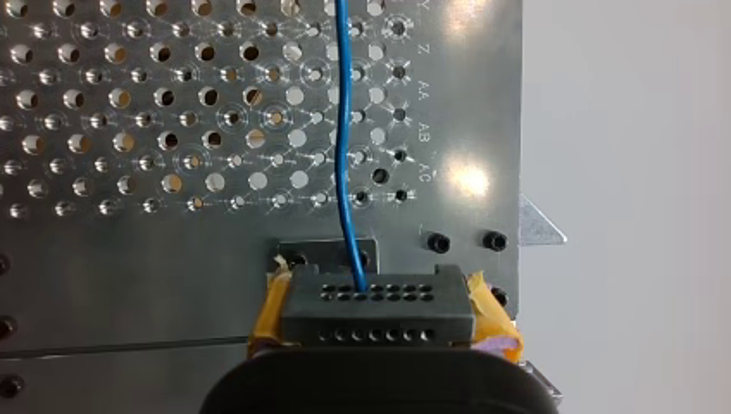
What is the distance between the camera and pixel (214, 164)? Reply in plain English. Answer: It's 9.8 inches away.
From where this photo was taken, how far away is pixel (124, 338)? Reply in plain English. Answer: Roughly 10.1 inches.
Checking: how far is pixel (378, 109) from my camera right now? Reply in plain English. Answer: Its depth is about 10.0 inches.
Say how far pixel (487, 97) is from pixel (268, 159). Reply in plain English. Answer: The distance is about 4.4 inches.
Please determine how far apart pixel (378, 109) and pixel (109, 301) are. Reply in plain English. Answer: Roughly 6.3 inches in a straight line.
